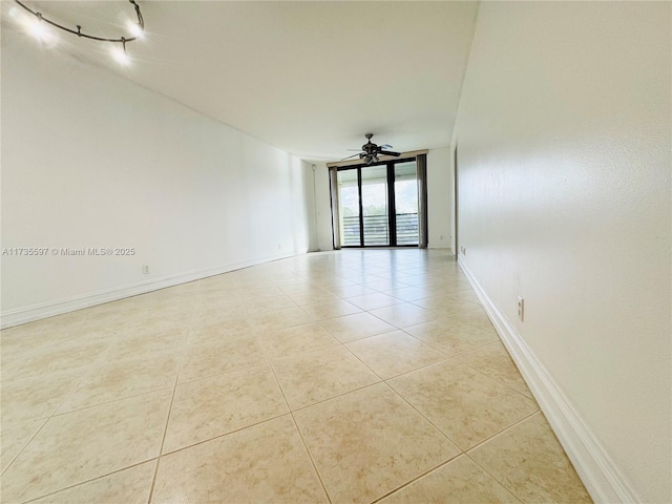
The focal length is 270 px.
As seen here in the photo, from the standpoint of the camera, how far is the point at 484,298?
2174mm

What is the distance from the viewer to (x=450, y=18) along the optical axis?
236cm

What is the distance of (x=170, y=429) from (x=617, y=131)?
1.65 meters

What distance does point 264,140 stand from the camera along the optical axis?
564 centimetres

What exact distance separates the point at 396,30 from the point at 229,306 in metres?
3.06

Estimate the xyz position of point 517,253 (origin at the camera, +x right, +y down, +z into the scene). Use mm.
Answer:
(939, 8, 1383)

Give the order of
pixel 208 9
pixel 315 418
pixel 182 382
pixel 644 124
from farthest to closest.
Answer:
pixel 208 9
pixel 182 382
pixel 315 418
pixel 644 124

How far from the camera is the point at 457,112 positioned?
4.40m

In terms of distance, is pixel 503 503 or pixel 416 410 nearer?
pixel 503 503

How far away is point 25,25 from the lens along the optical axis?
2307 mm

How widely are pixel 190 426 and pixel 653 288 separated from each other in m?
1.42

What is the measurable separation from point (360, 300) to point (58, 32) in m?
3.68

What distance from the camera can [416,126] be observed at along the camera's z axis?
5.15 m

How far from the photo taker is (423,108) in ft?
14.2

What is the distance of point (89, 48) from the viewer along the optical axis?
2.66m

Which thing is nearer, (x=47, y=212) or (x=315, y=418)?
(x=315, y=418)

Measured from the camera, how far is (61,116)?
2633 millimetres

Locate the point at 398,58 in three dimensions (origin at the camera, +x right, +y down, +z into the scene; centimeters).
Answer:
(68, -211, 291)

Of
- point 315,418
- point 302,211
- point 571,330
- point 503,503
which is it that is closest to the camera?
point 503,503

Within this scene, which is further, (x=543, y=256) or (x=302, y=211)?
(x=302, y=211)

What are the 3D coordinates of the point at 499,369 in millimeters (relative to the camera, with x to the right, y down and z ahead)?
(797, 572, 1303)

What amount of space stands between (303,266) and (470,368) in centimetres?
398

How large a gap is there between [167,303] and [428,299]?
2.66m
